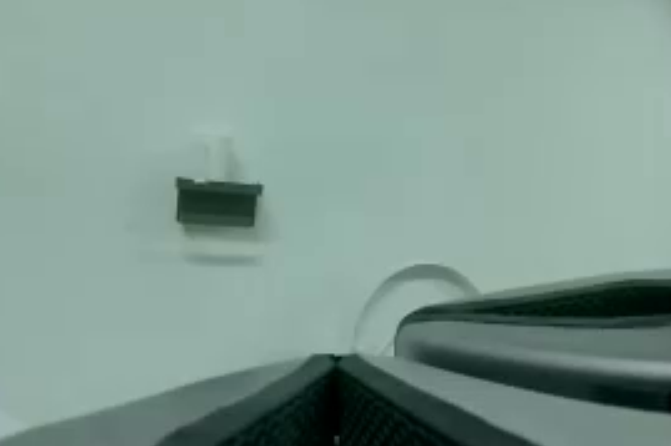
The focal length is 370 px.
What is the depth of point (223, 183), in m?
0.730
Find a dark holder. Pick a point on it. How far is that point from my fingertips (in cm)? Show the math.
Where the fingertips would meet: at (352, 347), depth ~ 11.0 cm
Dark holder: at (200, 200), depth ~ 79.0 cm
Ahead = object depth - fingertip depth = 79.0 - 11.0 = 68.0 cm
Right of the fingertips ~ -28.0 cm
Down from the fingertips ~ 0.3 cm
Distance = sqrt(ahead**2 + right**2 + down**2) = sqrt(68.0**2 + (-28.0)**2 + 0.3**2) = 73.5 cm
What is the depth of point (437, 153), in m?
0.987
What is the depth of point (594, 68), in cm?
120.9
